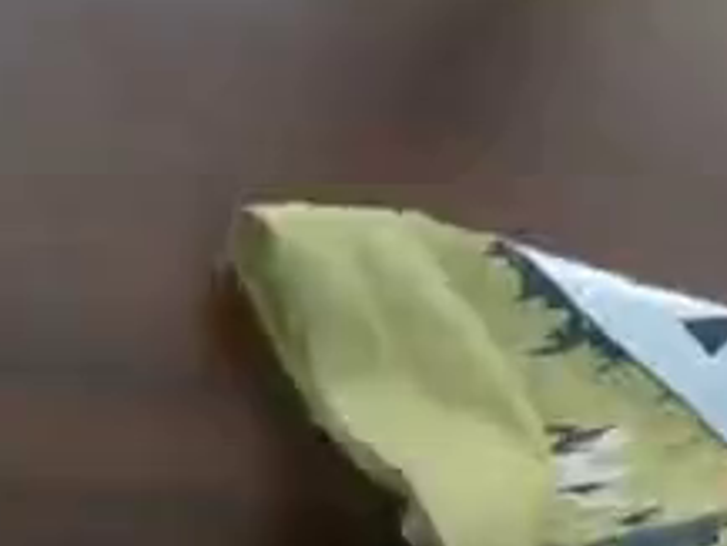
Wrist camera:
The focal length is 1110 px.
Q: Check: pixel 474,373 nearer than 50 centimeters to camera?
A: Yep.
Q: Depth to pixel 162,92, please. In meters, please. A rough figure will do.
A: Looks like 0.29 meters.
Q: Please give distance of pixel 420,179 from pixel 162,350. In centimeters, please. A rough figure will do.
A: Around 10 centimeters, point to point.
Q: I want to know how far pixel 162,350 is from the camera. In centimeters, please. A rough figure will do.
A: Pixel 162,350 sits about 24 centimeters away.
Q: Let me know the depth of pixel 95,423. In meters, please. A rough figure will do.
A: I'd say 0.22 meters.
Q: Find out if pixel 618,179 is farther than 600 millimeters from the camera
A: Nope.
